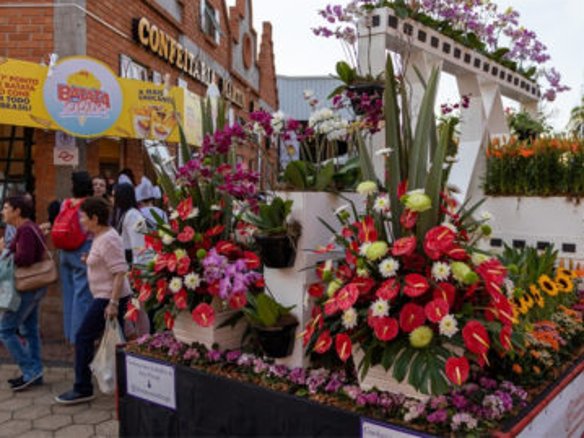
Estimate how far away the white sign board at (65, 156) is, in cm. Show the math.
Edge pixels: (53, 156), (78, 156)
True size ≈ 30.7 cm
Size in the image = 78 - 53 = 25 px
Focal length ≈ 520 px
Depth = focal length * true size / size in the image = 520 * 30.7 / 25 = 638.6 cm
